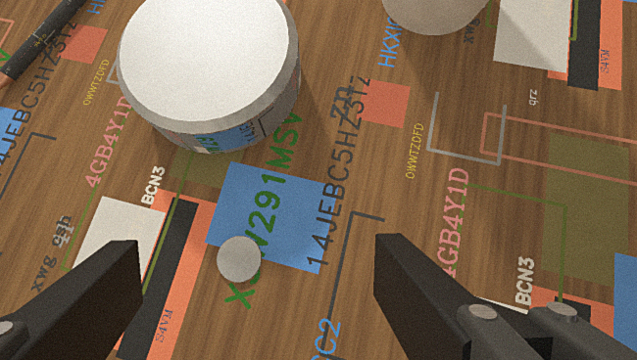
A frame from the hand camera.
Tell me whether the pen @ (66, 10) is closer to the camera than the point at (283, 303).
no
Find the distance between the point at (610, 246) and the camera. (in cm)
16.1 cm
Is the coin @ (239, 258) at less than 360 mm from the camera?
yes
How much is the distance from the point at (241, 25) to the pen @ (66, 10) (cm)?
12.2 cm
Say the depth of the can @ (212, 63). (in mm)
144 mm
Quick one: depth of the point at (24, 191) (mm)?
165 mm
